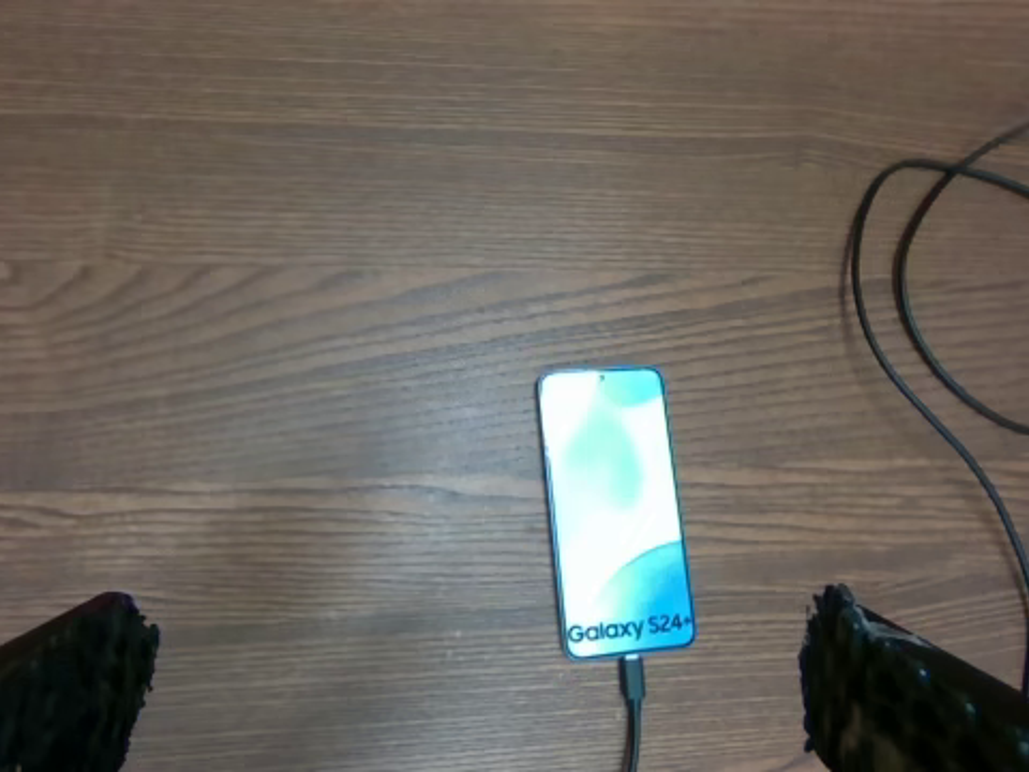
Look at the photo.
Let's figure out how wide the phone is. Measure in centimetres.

7.5 cm.

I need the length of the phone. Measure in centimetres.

15.7 cm.

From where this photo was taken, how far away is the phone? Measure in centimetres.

38.0 cm.

